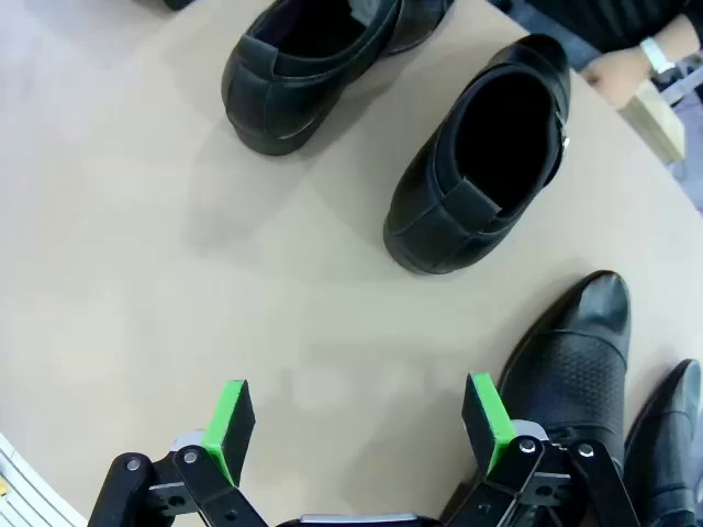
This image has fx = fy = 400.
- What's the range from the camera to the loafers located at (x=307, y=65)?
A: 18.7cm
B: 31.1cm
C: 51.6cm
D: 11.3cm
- A: 18.7cm
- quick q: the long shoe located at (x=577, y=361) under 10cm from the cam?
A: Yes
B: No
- B: No
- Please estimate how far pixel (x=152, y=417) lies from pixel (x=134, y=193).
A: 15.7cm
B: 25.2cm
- A: 15.7cm
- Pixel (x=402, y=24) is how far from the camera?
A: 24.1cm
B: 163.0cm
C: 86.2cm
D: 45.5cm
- A: 24.1cm
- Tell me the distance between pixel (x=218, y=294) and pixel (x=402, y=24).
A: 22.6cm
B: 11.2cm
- A: 22.6cm
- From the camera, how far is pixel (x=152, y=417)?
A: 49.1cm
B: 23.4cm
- B: 23.4cm
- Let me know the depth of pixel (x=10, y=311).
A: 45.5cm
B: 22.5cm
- B: 22.5cm
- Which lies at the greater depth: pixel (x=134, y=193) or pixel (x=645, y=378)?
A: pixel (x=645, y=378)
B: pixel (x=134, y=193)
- A: pixel (x=645, y=378)
